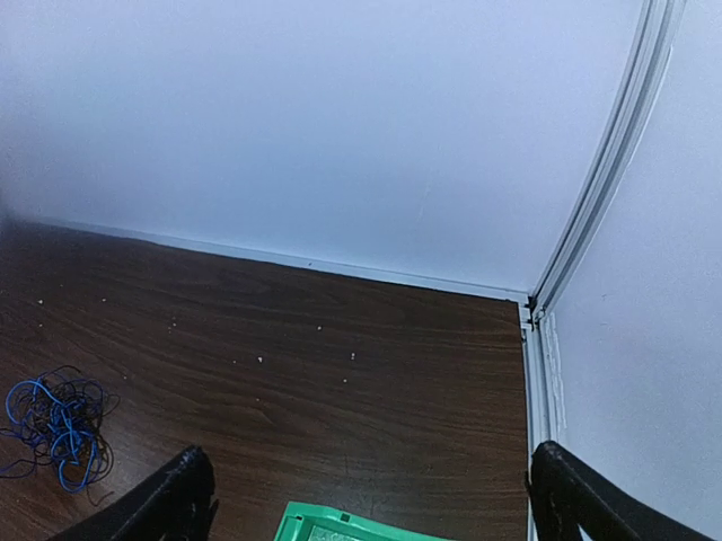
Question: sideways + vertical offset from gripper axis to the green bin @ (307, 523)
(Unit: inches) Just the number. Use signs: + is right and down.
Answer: [-2.1, 9.1]

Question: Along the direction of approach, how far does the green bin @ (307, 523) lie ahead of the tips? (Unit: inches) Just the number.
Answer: 4.2

